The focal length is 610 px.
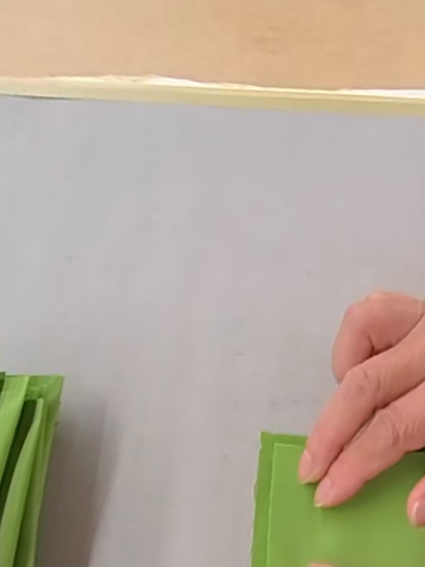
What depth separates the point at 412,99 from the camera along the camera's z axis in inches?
15.98

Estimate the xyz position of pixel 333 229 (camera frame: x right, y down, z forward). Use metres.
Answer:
(0.070, -0.030, 0.353)

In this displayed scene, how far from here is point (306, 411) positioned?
0.972ft

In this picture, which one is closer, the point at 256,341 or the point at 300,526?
the point at 300,526

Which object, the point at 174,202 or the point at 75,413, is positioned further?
the point at 174,202

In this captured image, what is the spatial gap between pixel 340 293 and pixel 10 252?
18.7cm

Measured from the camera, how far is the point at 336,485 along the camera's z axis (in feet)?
0.840

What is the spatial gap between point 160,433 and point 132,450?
0.051 ft

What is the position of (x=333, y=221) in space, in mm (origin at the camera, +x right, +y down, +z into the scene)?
(70, -34, 356)

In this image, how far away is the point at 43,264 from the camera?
0.343 metres

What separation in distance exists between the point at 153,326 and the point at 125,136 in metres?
0.138

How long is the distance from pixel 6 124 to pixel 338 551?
324 mm

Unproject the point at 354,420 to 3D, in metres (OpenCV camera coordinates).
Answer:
(0.062, 0.060, 0.257)

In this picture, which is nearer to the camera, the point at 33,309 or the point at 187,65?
the point at 33,309

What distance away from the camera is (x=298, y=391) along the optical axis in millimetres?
302

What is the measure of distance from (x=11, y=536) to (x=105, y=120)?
10.32 inches

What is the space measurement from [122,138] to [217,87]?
0.074 metres

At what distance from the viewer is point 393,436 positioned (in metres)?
0.244

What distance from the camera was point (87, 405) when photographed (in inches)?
11.63

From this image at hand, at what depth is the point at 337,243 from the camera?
34.7 cm

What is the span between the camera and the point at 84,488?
27.7 cm

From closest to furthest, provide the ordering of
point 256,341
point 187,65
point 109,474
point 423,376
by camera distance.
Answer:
point 423,376
point 109,474
point 256,341
point 187,65

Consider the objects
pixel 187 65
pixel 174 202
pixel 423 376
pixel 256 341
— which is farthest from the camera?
pixel 187 65
